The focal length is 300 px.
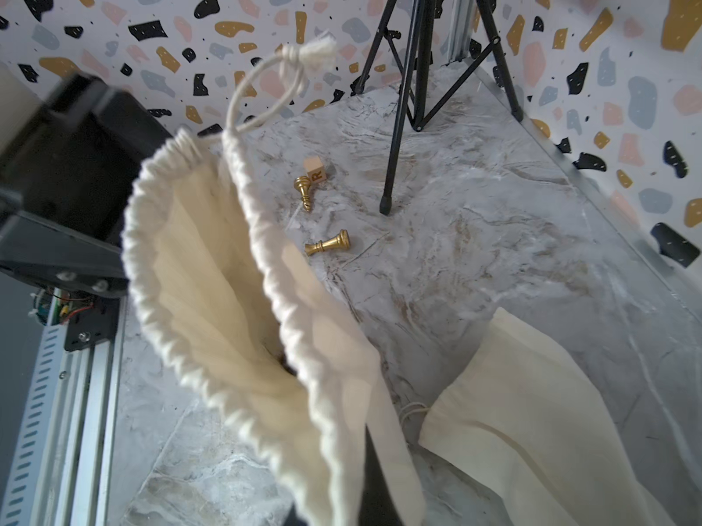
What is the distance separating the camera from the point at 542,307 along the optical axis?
37.3 cm

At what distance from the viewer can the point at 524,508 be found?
22.1 centimetres

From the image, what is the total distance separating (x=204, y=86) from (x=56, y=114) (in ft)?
1.744

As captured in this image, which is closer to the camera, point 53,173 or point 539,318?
point 53,173

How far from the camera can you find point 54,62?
1.589 ft

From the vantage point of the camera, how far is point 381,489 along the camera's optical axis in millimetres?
64

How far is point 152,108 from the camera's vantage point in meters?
0.583

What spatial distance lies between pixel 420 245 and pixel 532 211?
170mm

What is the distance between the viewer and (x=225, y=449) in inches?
13.37

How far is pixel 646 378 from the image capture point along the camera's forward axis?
326 millimetres

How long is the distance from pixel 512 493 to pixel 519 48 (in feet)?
1.997

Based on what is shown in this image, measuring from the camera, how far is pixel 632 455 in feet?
0.977

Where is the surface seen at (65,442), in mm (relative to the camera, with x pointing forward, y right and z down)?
(361, -358, 210)

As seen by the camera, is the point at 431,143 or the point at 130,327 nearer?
the point at 130,327

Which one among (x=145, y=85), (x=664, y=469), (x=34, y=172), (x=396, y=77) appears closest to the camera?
(x=34, y=172)

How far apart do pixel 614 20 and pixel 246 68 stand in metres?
0.578

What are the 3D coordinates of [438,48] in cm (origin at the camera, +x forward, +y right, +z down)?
(64.7, 18.9, -43.7)
